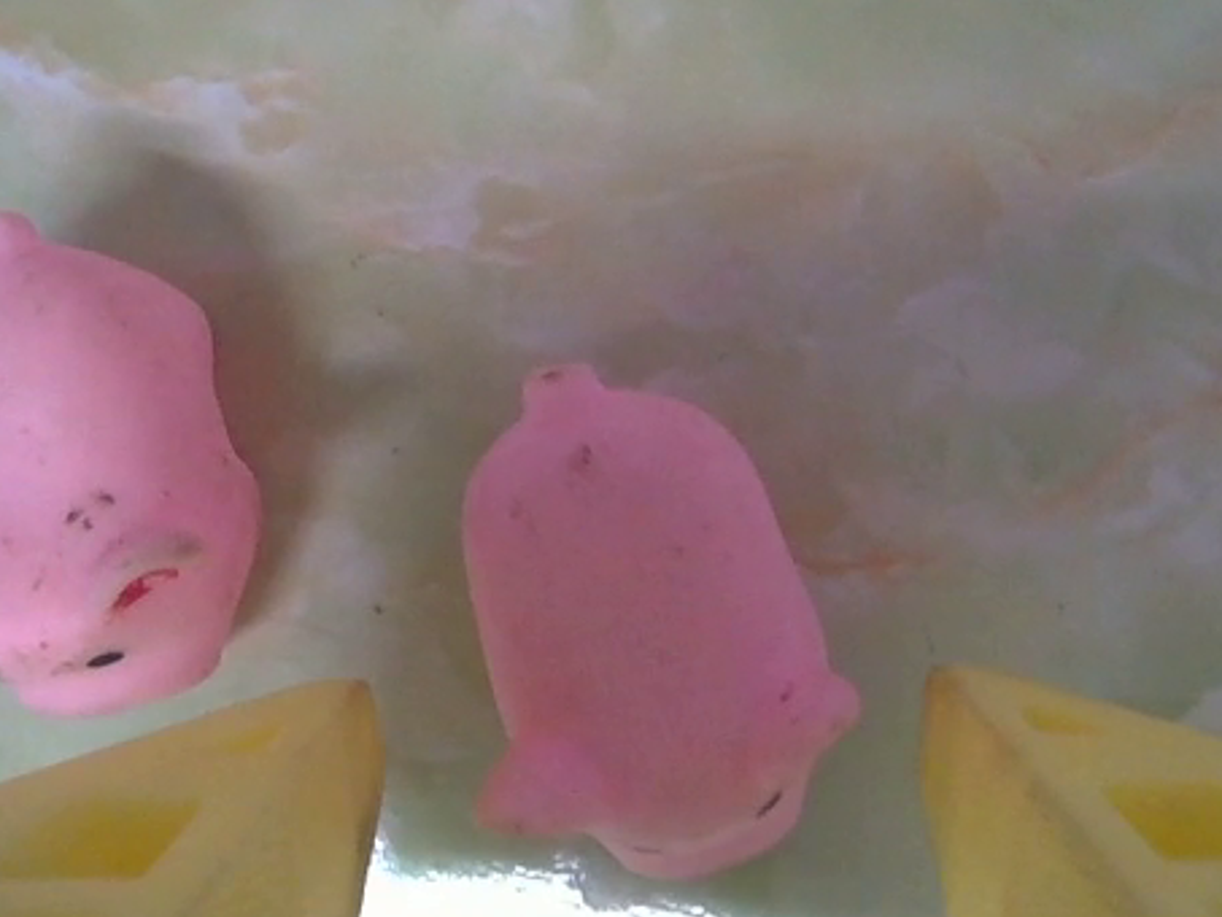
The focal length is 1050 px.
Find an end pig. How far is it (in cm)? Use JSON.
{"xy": [651, 648], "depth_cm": 8.8}
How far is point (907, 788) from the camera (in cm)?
11.0
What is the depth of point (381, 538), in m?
0.12
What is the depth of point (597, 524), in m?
0.09
